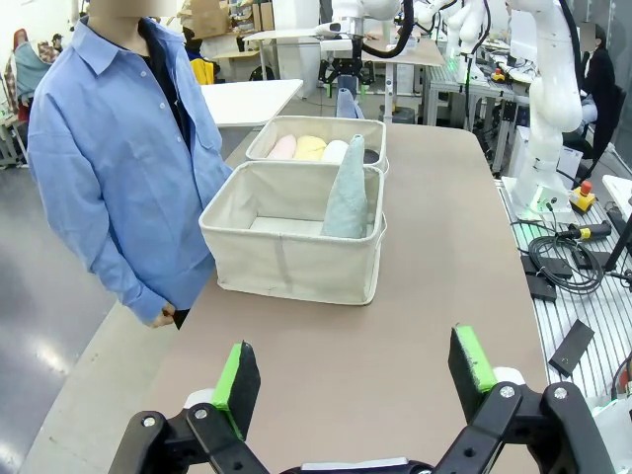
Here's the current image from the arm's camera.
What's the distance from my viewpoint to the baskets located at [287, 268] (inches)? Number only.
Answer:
21.8
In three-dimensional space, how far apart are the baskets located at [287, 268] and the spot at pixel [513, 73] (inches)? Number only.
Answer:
94.7
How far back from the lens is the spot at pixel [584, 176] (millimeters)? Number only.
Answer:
2384
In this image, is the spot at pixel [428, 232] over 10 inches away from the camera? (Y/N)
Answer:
Y
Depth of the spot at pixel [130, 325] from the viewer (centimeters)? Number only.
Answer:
167.3
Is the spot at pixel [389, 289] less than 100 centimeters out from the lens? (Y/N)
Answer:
Y
